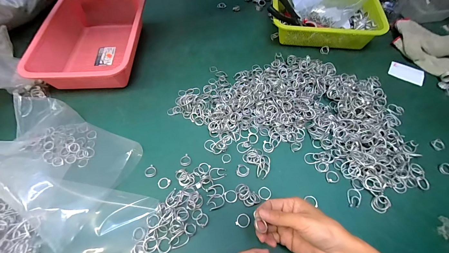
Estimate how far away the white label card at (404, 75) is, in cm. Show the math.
Opposite edges: (389, 67), (424, 79)
Physical size ≈ 9.0 cm
Size in pixels = √((424 - 389)² + (79 - 67)²) = 37 px
Focal length ≈ 220 px
Depth = focal length × physical size / size in pixels = 220 × 9.0 / 37 = 53.5 cm
